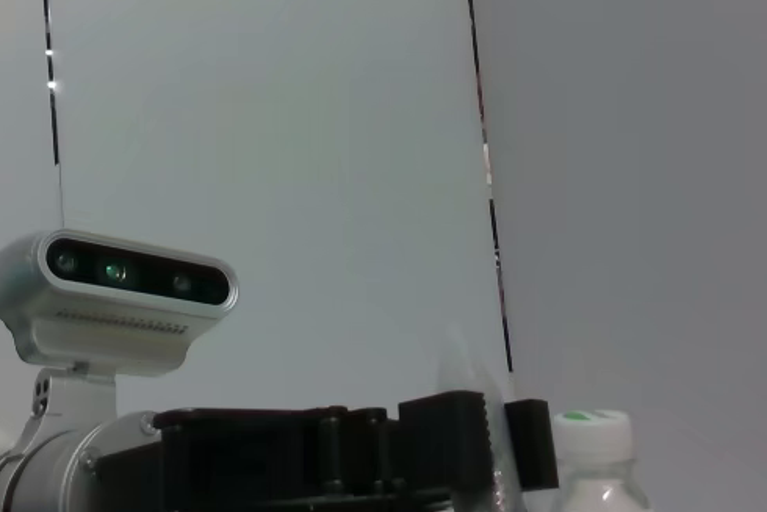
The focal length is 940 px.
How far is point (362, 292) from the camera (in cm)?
85.4
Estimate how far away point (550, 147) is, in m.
0.812
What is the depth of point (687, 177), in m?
0.668
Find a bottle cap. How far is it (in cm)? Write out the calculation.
Position in the image: (587, 436)
Endpoints: (592, 410), (594, 462)
Apparent size = sqrt((594 - 592)**2 + (462 - 410)**2) = 52 px
Real size ~ 2.2 cm
Depth = focal length * real size / apparent size = 940 * 2.2 / 52 = 39.8 cm
